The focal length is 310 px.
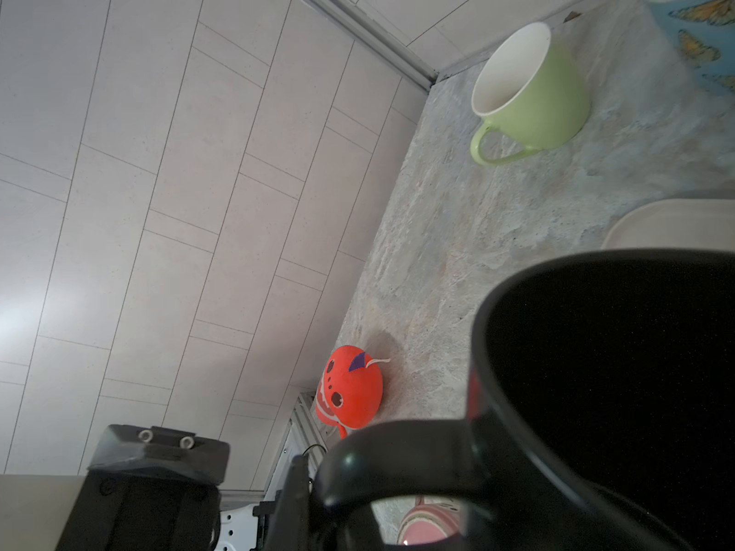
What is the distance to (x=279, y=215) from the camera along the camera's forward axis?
0.647m

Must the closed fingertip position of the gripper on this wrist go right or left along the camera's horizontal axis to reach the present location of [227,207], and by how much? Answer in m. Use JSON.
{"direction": "left", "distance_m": 0.271}

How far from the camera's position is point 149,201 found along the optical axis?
1.759 ft

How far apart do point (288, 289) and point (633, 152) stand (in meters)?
0.571

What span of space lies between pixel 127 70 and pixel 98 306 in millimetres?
394

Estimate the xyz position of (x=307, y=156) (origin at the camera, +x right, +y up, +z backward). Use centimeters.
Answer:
(-13.1, 23.0, -65.0)

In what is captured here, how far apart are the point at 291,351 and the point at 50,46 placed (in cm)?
65.7

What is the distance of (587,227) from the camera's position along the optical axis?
34.6 centimetres

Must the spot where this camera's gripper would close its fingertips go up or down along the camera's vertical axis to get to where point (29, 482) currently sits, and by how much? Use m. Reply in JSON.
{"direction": "down", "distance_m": 0.038}

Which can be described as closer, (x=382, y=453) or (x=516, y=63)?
(x=382, y=453)

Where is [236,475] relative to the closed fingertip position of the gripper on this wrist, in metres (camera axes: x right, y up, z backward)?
(-0.322, -0.424, -0.637)

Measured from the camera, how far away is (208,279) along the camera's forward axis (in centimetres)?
60.6

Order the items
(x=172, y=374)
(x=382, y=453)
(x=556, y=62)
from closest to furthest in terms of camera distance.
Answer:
(x=382, y=453), (x=556, y=62), (x=172, y=374)

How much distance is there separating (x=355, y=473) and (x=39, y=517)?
0.581 ft

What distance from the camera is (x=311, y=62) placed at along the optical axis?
61.8 centimetres

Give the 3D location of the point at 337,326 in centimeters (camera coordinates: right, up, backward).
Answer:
(-8.0, -12.2, -76.1)

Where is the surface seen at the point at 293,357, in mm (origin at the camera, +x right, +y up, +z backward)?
(-184, -188, -726)

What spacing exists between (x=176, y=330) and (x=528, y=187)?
2.148 ft

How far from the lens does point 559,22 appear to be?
0.474 m

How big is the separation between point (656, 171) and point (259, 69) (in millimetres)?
593

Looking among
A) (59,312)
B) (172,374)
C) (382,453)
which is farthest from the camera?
(172,374)

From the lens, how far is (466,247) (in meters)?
0.467

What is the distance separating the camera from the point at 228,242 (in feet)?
2.006

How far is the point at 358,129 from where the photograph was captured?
2.253 feet

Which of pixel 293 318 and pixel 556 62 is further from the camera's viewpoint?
pixel 293 318

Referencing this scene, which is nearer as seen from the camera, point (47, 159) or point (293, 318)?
point (47, 159)

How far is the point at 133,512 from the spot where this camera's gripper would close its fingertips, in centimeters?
13.1
